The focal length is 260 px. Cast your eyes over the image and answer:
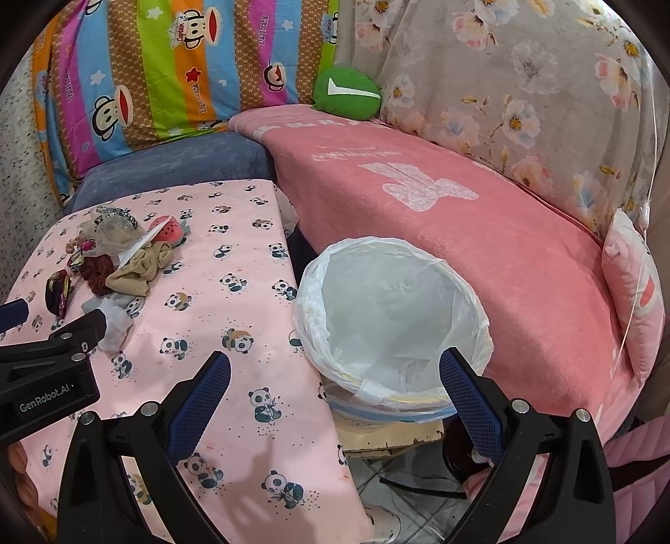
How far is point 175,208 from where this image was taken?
1.439 feet

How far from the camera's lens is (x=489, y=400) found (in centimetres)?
7.0

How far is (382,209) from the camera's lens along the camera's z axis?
458 mm

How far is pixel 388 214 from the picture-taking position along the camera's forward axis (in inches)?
17.74

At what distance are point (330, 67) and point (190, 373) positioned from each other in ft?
4.86

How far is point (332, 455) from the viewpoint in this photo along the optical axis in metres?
0.19

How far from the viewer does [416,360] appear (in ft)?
1.52

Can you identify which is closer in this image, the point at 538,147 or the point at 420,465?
the point at 538,147

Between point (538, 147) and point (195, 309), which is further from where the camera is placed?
point (538, 147)

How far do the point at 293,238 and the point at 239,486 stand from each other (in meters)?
0.67

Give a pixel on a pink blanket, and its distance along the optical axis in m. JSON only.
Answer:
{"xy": [440, 201], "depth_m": 0.498}

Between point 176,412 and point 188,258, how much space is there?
0.34 meters

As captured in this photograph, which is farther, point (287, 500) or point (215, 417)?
point (215, 417)

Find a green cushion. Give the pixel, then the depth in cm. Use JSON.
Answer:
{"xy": [348, 94], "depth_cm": 105.0}

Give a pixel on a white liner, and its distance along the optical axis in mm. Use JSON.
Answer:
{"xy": [394, 318], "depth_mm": 476}

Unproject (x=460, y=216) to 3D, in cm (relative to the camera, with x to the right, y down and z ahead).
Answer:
(24.9, -13.2, 46.9)

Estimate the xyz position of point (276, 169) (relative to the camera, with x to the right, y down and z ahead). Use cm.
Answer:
(-19.9, -36.8, 78.2)

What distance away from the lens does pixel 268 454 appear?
0.18 meters

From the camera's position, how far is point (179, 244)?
365mm

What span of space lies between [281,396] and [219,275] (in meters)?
0.19
